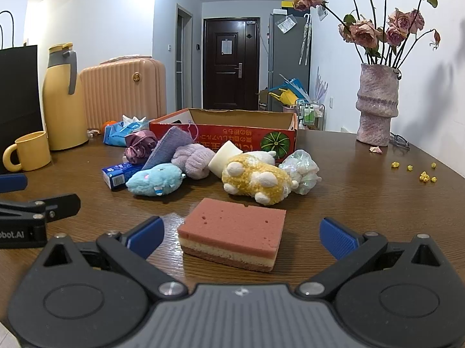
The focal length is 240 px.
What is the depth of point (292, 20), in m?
2.701
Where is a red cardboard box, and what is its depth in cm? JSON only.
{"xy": [223, 131], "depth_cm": 48.0}
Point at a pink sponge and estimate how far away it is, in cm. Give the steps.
Position in the image: (232, 234)
Edges: (179, 226), (280, 242)
Apparent size = sqrt((280 - 179)^2 + (242 - 226)^2) = 102 px
Actual size ≈ 9.9 cm
Distance = focal length * actual size / apparent size = 240 * 9.9 / 102 = 23.3 cm
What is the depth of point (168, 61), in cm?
309.7
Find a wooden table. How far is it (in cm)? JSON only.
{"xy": [371, 204], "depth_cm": 33.2}
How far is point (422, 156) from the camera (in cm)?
55.8
